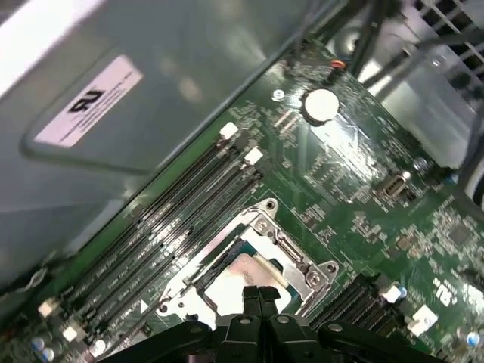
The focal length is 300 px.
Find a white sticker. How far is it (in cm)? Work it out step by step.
Position in the image: (119, 76)
Edges: (51, 144), (132, 64)
Span in pixels = √((132 - 51)² + (144 - 64)²) = 114 px
True span ≈ 3.1 cm
Distance from the camera = focal length × true span / span in pixels = 300 × 3.1 / 114 = 8.2 cm
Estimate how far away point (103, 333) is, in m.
0.18
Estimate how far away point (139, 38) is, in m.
0.07
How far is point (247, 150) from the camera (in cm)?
18.5
